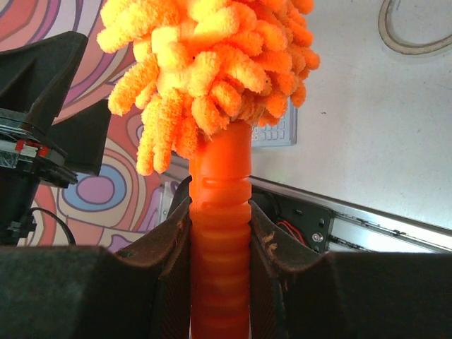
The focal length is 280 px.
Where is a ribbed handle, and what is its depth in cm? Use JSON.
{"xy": [218, 247], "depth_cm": 10.0}
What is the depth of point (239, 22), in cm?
8.2
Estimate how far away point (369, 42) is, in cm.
30.8
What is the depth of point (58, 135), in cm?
27.5
